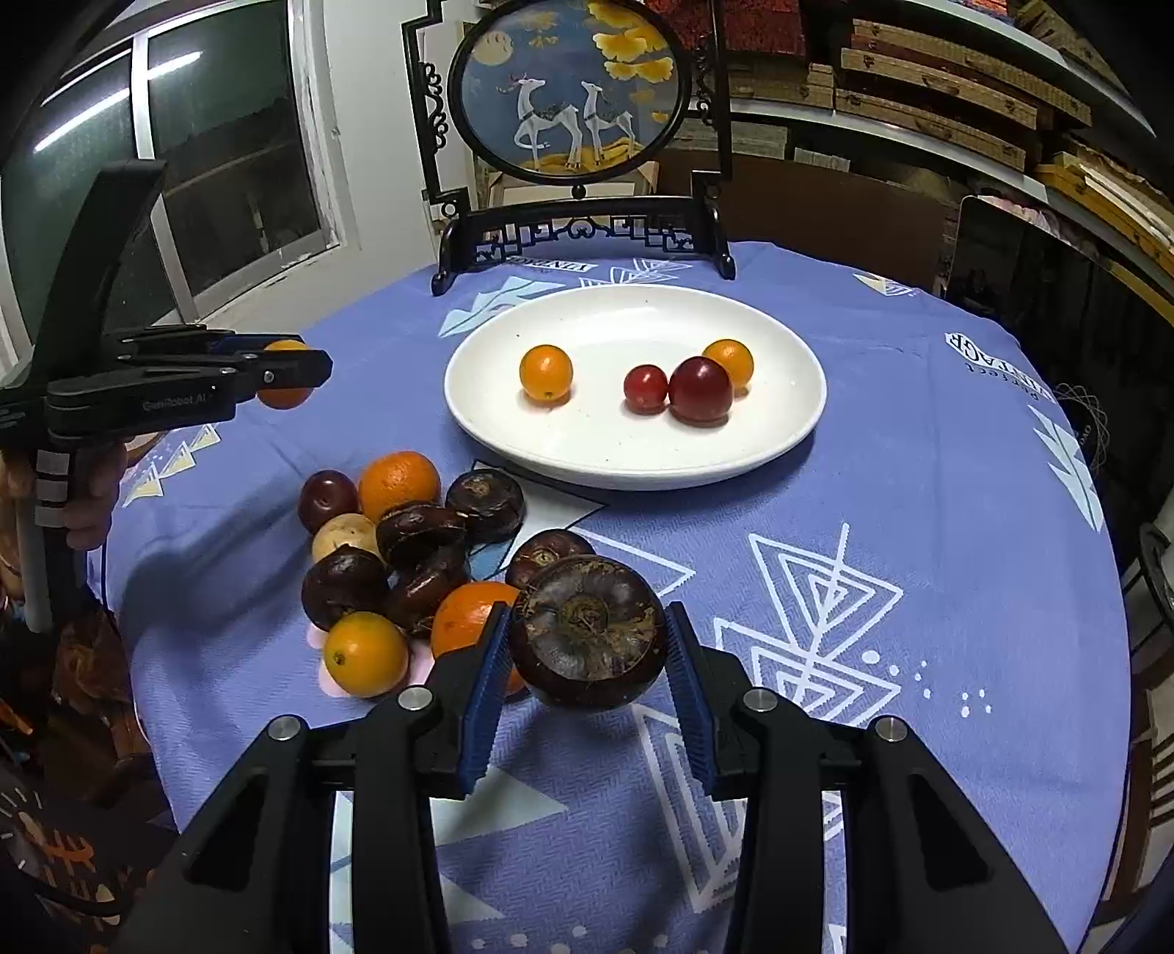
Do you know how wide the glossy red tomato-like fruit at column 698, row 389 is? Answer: Roughly 0.038 metres.
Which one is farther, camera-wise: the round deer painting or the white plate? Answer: The round deer painting.
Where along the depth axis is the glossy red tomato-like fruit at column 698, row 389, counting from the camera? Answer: 0.252 metres, roughly.
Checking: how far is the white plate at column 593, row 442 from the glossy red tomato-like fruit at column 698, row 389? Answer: Approximately 0.070 metres.
